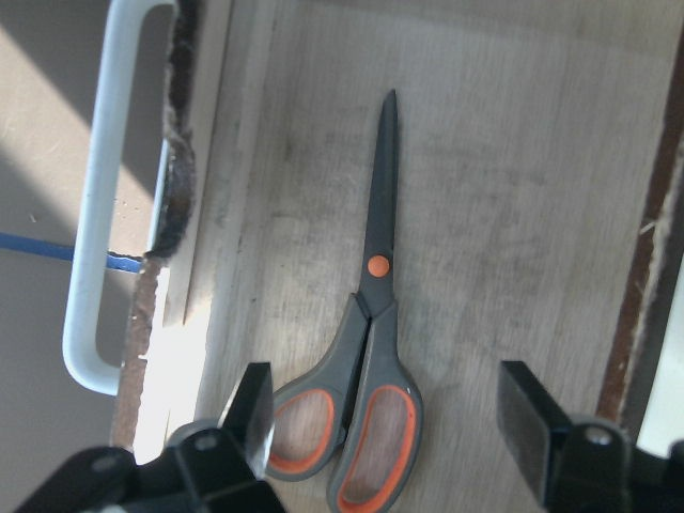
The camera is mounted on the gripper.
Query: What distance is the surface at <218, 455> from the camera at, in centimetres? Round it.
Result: 9
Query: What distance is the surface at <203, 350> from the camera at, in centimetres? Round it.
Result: 20
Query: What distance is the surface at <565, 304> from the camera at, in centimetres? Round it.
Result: 24
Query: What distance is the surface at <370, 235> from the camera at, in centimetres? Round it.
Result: 23
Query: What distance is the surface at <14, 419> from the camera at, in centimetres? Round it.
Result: 33
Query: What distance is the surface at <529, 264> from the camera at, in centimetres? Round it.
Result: 24
